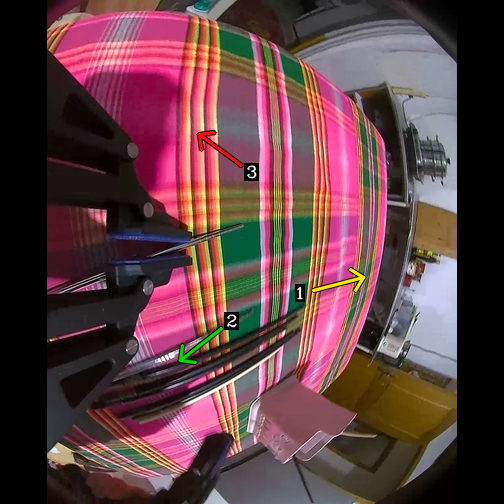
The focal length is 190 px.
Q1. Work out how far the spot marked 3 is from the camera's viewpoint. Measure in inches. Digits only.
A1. 4.6

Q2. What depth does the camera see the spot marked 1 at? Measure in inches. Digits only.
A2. 13.3

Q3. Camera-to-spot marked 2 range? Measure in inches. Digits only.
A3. 5.8

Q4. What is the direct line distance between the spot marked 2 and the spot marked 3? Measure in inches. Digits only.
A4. 7.2

